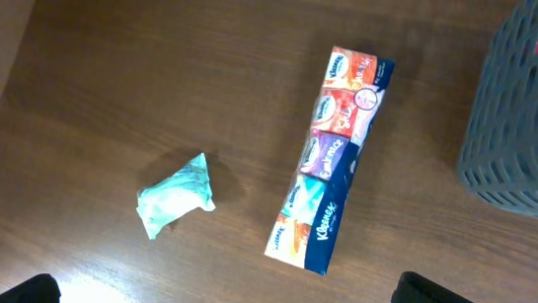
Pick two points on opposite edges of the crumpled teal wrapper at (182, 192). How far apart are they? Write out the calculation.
Physical size ≈ 10.8 cm
Endpoints: (139, 214), (209, 180)
Size in the image = sqrt((209 - 139)^2 + (214 - 180)^2) = 78 px
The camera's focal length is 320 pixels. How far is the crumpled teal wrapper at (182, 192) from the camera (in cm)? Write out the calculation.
Distance from the camera = focal length * physical size / size in the image = 320 * 10.8 / 78 = 44.3 cm
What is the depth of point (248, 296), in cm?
43.0
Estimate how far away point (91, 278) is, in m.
0.483
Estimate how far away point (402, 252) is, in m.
0.396
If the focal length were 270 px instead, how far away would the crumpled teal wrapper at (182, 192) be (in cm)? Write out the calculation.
Distance from the camera = focal length * physical size / size in the image = 270 * 10.8 / 78 = 37.4 cm
